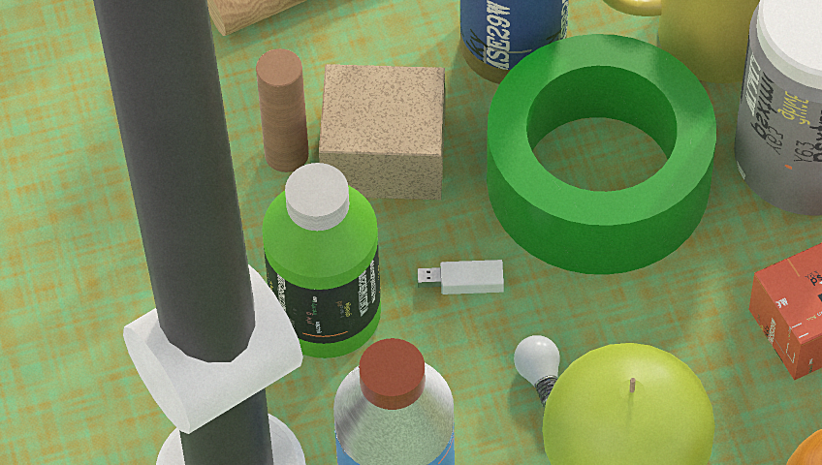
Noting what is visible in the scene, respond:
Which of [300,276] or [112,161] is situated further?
[112,161]

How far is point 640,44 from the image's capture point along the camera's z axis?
1.616 metres

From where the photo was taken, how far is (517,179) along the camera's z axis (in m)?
1.575

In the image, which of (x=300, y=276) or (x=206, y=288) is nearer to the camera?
(x=206, y=288)

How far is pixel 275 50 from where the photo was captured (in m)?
1.579

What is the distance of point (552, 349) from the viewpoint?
1556 millimetres

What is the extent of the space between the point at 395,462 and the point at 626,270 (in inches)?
8.25

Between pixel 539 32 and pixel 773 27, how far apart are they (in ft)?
0.489

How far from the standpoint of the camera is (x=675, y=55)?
166.0cm

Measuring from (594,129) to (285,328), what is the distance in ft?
1.028

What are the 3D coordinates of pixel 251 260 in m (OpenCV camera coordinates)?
(-0.081, 0.014, 1.609)

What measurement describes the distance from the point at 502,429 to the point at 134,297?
0.200 metres

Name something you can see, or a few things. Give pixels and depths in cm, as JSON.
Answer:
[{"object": "cylinder", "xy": [282, 109], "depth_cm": 158.6}]

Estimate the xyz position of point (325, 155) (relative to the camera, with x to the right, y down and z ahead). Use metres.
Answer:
(-0.043, -0.039, 1.594)

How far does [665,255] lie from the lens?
5.264 feet

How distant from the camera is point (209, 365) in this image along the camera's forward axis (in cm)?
137.8

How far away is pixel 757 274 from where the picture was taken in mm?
1556

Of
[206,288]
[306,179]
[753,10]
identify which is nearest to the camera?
[206,288]
